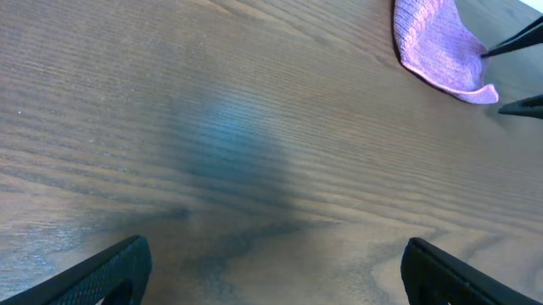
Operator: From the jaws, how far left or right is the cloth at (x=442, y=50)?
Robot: Should be 8.6 inches right.
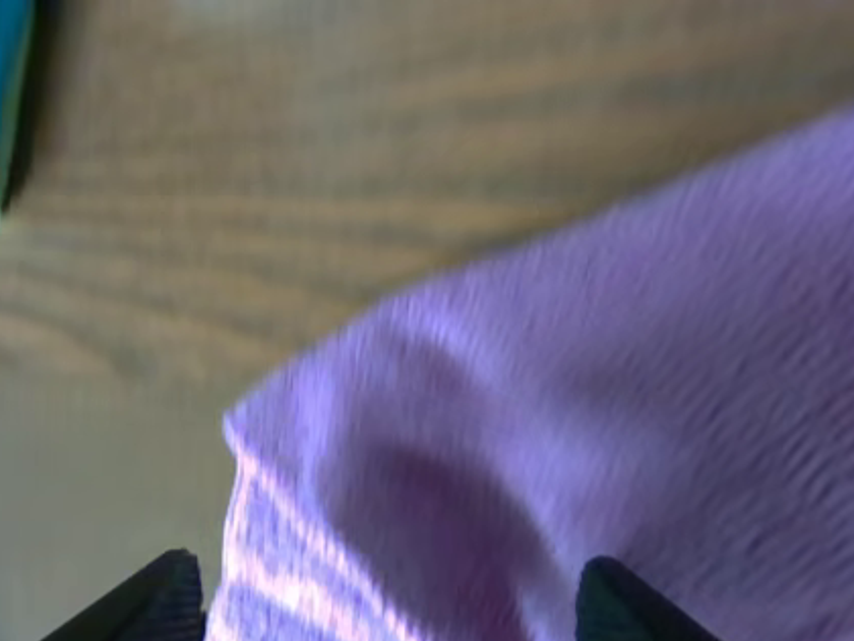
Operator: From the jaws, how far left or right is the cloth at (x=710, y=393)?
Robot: Should be 2.0 inches right.
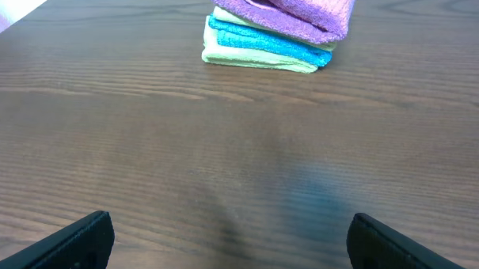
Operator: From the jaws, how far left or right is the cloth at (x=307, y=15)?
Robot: Should be 3.4 inches right.
